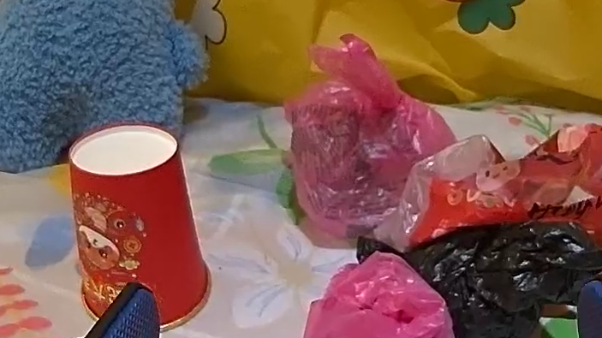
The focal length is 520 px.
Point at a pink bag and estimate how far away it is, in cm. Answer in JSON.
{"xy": [358, 140], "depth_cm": 29.4}
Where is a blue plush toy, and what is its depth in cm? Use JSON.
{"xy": [82, 44], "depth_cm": 31.6}
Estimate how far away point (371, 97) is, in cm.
29.2
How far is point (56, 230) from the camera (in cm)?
27.2
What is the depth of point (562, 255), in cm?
20.3
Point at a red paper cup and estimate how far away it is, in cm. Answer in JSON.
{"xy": [129, 198], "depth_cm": 20.1}
